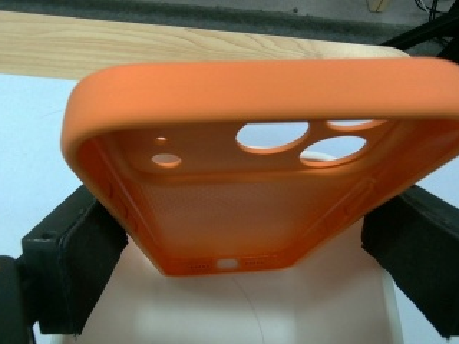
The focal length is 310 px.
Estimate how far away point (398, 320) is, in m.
0.173
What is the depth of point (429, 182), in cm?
21.5
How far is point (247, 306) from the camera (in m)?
0.174
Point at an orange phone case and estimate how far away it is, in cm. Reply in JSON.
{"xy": [171, 113], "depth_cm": 4.4}
